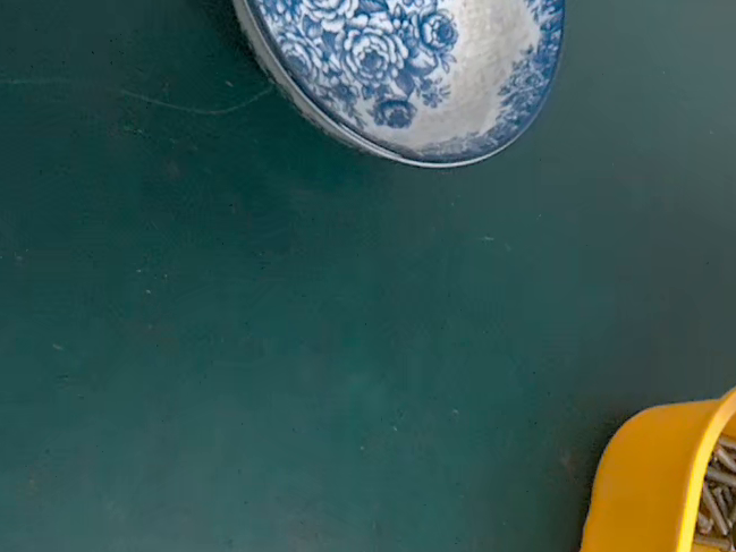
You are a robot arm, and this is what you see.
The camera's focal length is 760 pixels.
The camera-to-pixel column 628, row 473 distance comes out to 27.1 centimetres.
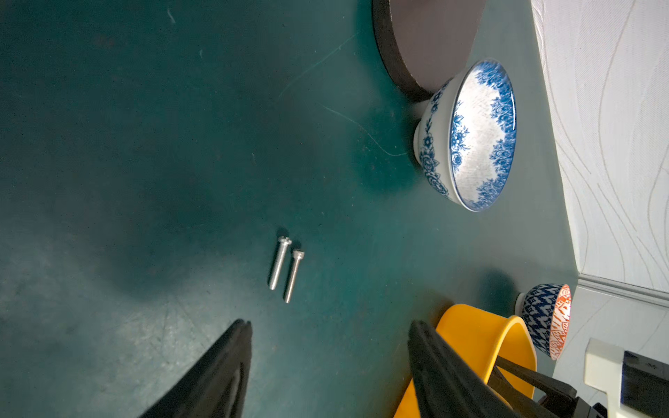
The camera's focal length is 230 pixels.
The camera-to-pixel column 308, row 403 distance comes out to 17.8 centimetres.
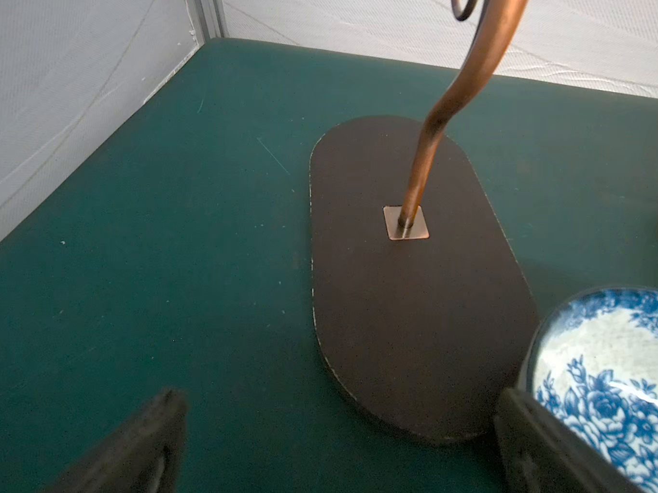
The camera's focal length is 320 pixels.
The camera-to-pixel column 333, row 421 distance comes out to 15.5 centimetres.
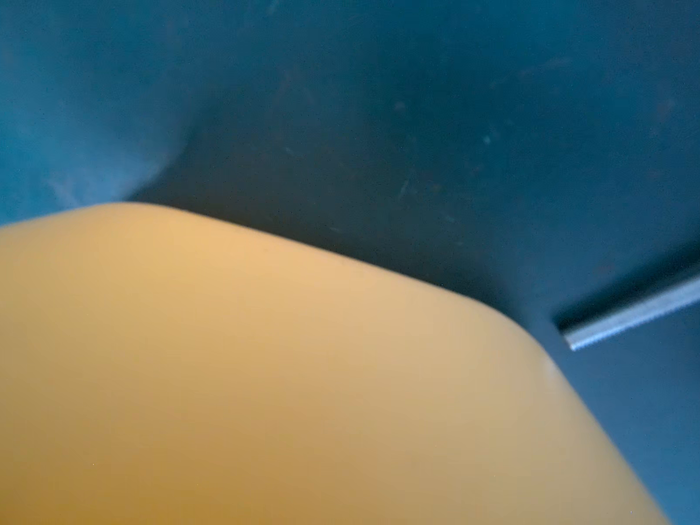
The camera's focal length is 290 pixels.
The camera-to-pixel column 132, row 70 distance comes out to 6.4 centimetres.
